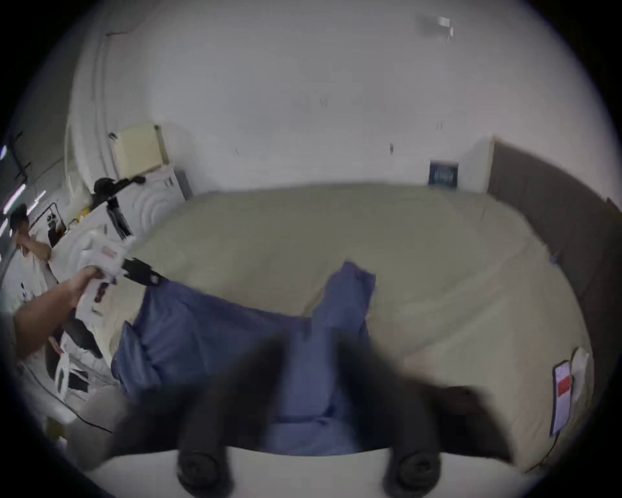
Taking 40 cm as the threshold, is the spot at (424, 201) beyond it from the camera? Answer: yes
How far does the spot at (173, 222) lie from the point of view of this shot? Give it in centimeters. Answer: 87.0 cm
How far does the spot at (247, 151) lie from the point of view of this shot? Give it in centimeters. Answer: 105.4 cm
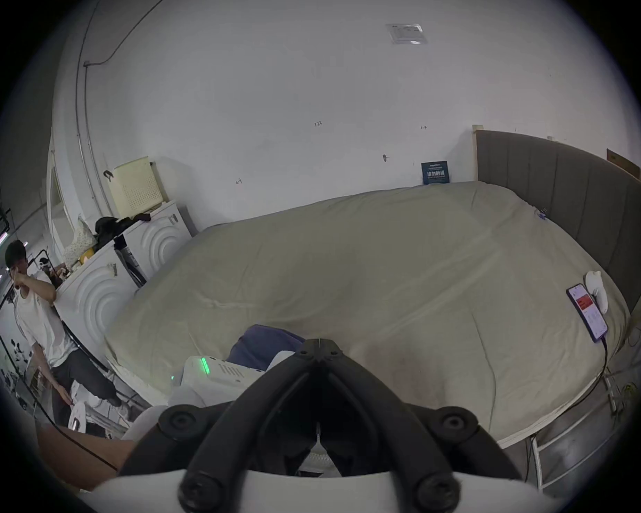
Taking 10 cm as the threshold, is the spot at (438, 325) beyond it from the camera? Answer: yes
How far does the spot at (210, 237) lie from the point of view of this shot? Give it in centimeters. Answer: 116.2 cm
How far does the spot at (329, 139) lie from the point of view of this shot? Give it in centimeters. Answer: 102.7 cm
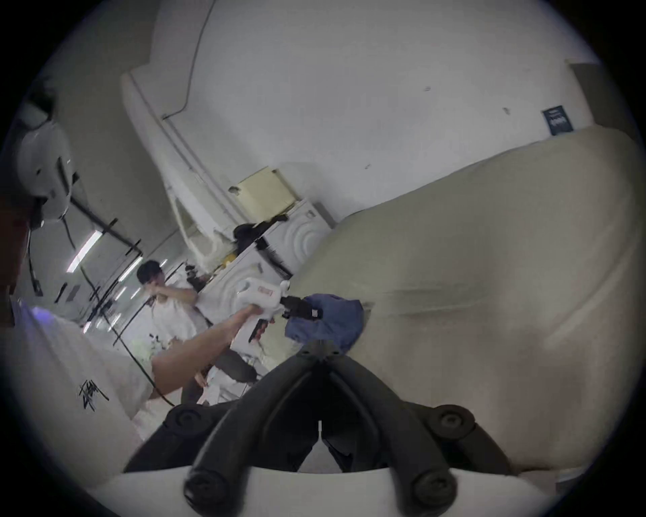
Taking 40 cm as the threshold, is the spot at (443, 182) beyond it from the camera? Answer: yes
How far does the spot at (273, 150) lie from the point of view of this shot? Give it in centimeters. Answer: 159.2 cm
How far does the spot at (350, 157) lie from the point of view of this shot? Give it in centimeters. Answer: 123.6 cm
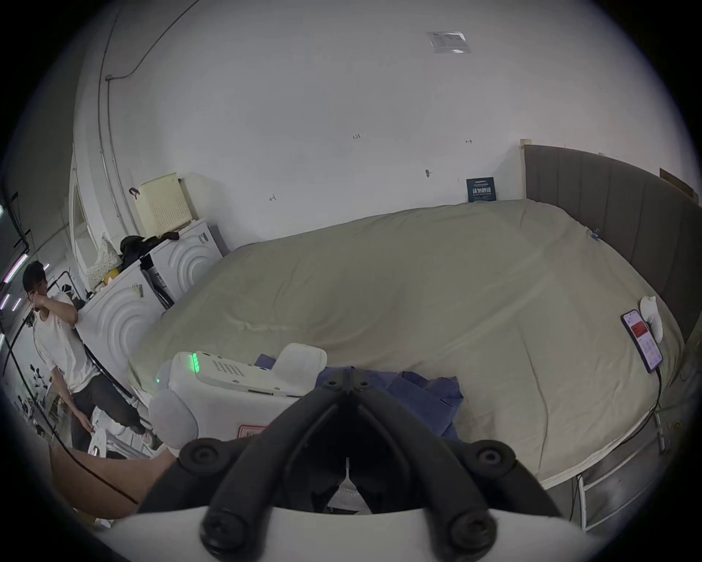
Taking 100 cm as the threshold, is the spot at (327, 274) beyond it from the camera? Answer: no
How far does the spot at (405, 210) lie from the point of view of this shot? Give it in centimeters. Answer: 107.2 cm
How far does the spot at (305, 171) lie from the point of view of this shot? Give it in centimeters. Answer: 112.4 cm
